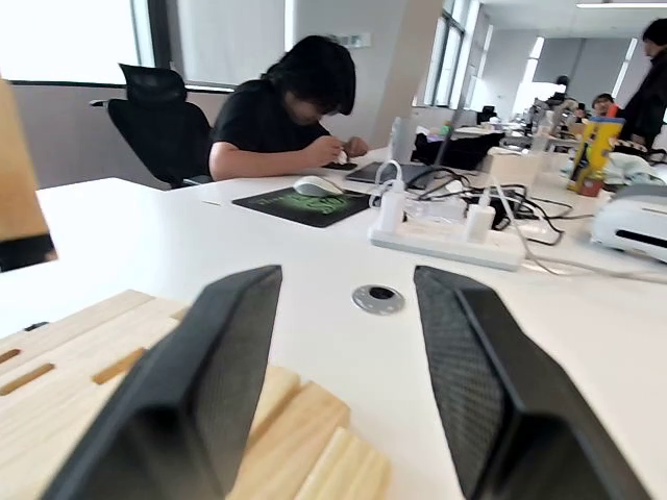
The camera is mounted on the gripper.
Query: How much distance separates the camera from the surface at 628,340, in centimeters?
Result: I'd say 30.1 cm.
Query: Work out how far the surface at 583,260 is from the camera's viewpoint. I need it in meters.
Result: Its depth is about 0.466 m.
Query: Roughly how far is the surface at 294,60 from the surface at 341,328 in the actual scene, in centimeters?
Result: I get 98.0 cm.
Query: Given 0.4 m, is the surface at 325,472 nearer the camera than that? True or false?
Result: true
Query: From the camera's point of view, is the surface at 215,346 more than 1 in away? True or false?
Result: true
